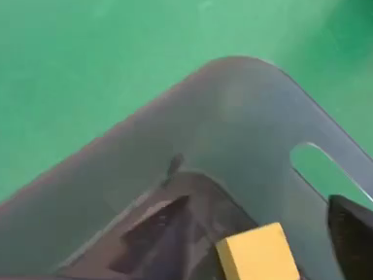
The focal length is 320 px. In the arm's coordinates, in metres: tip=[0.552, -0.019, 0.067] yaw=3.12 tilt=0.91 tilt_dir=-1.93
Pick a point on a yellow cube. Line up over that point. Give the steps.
Yellow cube: at (256, 264)
Going straight down, the gripper lands at: (202, 249)
Offset right in the picture ≈ 0.016 m
Offset up in the picture ≈ -0.011 m
Picture right, in the arm's axes = (cos(yaw), sin(yaw)) = (cos(3.12), sin(3.12)) = (-1.000, 0.022)
Picture up, in the arm's axes = (-sin(yaw), cos(yaw)) = (-0.022, -1.000)
Move = offset right · picture right + offset up · picture up = 0.016 · (-1.000, 0.022) + (-0.011) · (-0.022, -1.000) = (-0.016, 0.011) m
Goal = tip + move = (0.552, -0.019) + (-0.016, 0.011) = (0.536, -0.008) m
Distance to move = √((-0.016)² + 0.011²) = 0.019 m
Lined up to begin with (within 0.02 m)? 0.019 < 0.02, so yes
